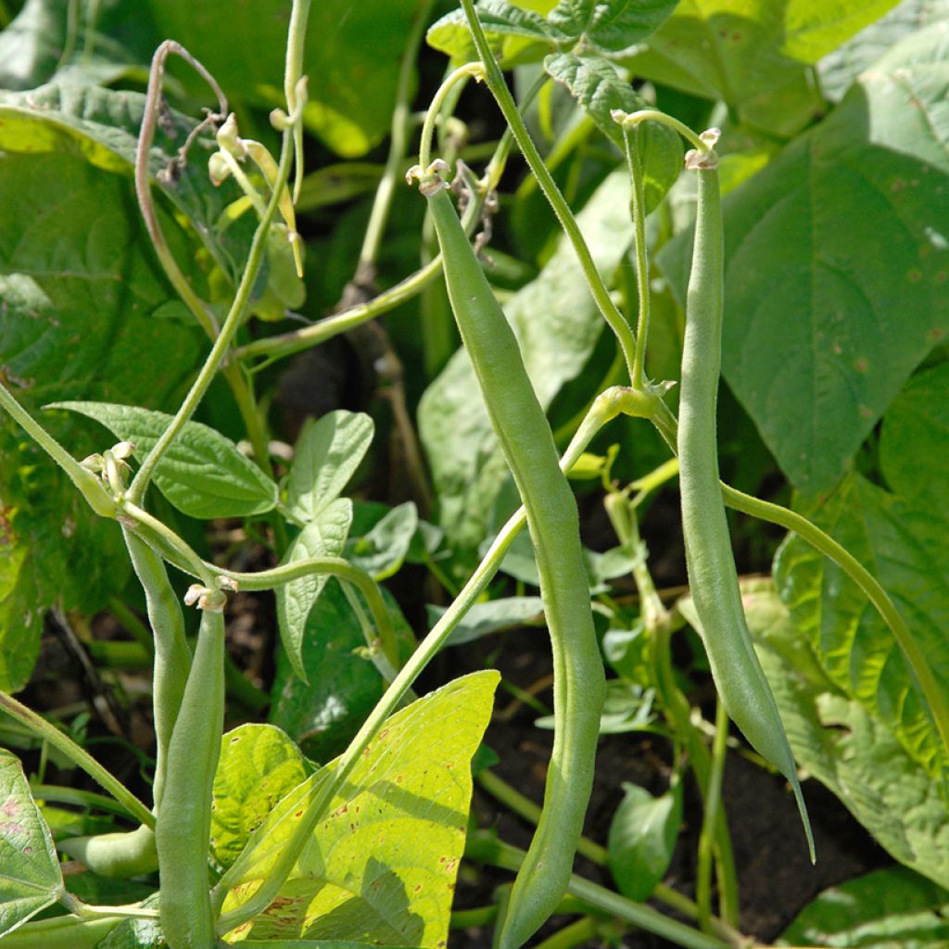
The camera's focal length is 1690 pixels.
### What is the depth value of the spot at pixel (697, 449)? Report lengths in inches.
approximately 11.5 inches

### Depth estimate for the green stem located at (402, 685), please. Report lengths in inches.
approximately 11.5 inches

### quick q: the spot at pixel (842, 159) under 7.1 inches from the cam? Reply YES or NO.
NO

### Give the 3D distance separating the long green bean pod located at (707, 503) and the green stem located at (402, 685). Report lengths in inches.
approximately 2.4 inches

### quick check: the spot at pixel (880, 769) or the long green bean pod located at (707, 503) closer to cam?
the long green bean pod located at (707, 503)

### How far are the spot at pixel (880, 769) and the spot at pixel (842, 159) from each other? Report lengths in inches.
approximately 5.9 inches

